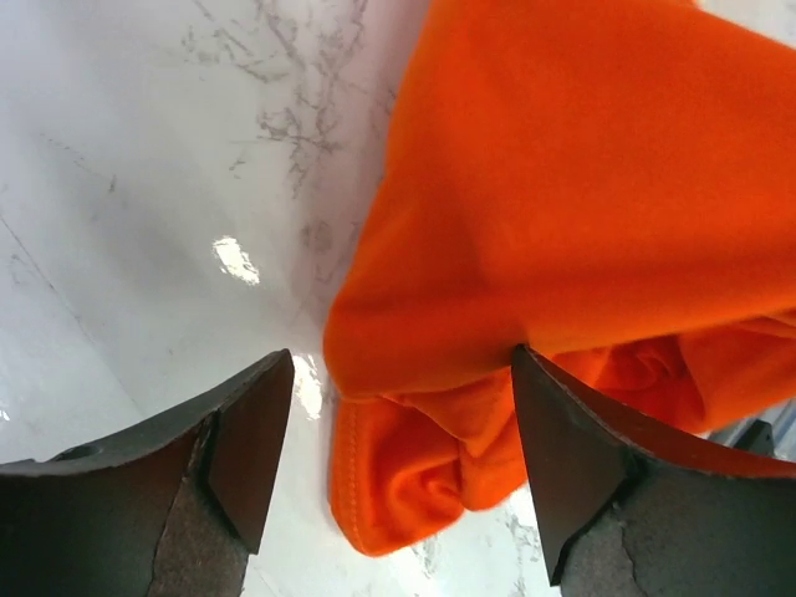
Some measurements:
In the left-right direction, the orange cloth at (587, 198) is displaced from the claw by fifty-four millimetres right.
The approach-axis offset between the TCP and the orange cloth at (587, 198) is twenty-nine millimetres.
